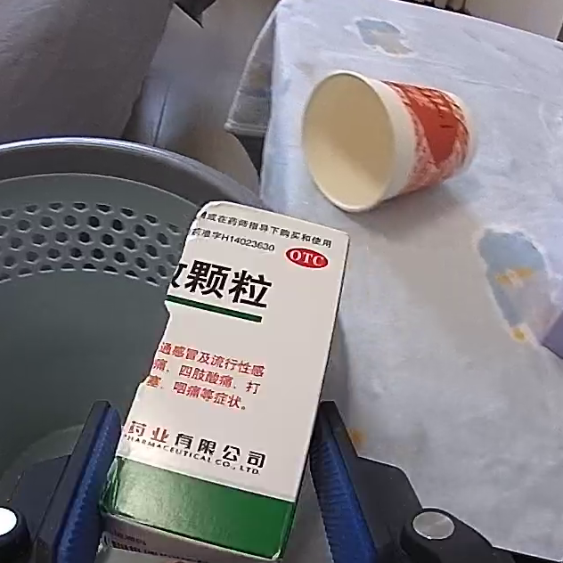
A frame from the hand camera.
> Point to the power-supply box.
This photo doesn't show any power-supply box.
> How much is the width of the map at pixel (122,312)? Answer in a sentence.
There isn't a map in this view.
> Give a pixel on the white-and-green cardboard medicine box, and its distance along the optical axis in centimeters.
(232,390), 10.8 cm
